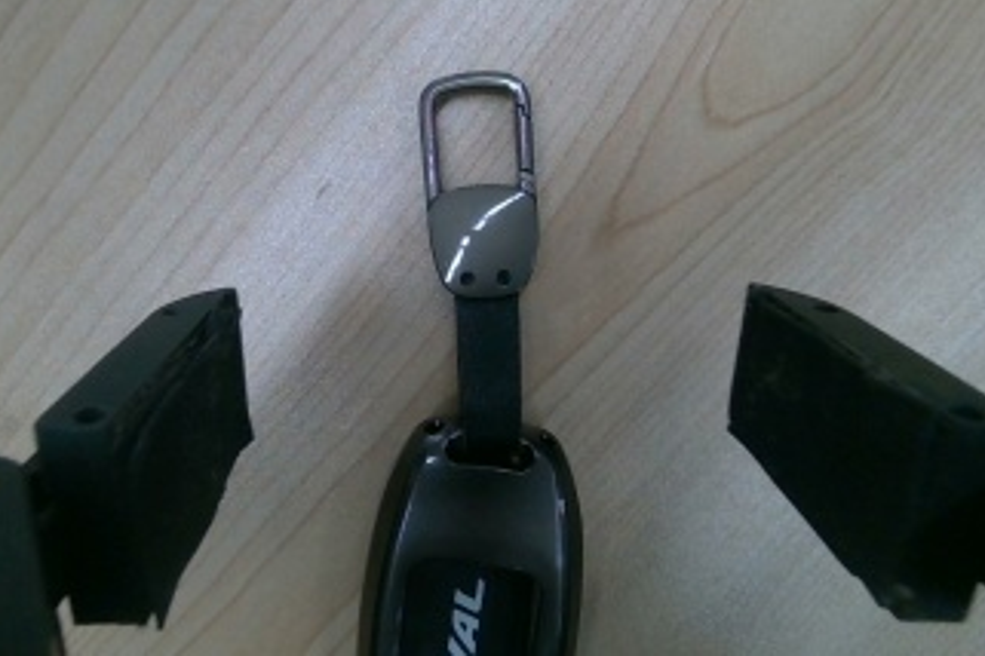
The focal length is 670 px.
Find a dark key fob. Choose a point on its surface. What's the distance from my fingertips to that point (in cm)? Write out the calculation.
Where the fingertips would meet: at (477, 332), depth ≈ 11.4 cm
Dark key fob: at (477, 544), depth ≈ 12.6 cm
Forward = object depth - fingertip depth = 12.6 - 11.4 = 1.2 cm
Right of the fingertips ≈ 0.1 cm
Down from the fingertips ≈ 4.1 cm
Distance = sqrt(forward^2 + right^2 + down^2) = sqrt(1.2^2 + 0.1^2 + 4.1^2) = 4.3 cm
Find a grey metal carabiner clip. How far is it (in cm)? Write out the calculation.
Position in the image: (480, 216)
Opposite edges: (472, 75), (487, 295)
Size in pixels = sqrt((487 - 472)^2 + (295 - 75)^2) = 221 px
Real size ≈ 4.3 cm
Depth = focal length * real size / size in pixels = 670 * 4.3 / 221 = 13.0 cm
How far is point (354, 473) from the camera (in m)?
0.141
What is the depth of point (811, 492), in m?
0.081
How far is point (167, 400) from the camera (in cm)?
7.4
